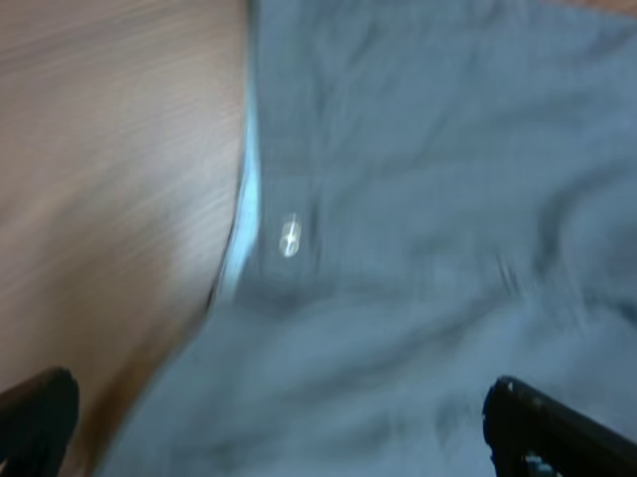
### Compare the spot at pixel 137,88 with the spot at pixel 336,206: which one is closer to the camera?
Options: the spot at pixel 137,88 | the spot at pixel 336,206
the spot at pixel 137,88

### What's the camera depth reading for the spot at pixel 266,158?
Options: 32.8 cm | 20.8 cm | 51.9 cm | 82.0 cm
32.8 cm

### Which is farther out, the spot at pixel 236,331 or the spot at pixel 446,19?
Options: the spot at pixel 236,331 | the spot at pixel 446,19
the spot at pixel 446,19

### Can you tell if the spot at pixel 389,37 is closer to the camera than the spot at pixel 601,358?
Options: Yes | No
Yes

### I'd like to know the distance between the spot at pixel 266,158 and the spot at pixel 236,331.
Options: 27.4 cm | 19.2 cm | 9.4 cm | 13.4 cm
13.4 cm

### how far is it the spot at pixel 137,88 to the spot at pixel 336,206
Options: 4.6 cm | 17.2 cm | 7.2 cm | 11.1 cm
17.2 cm

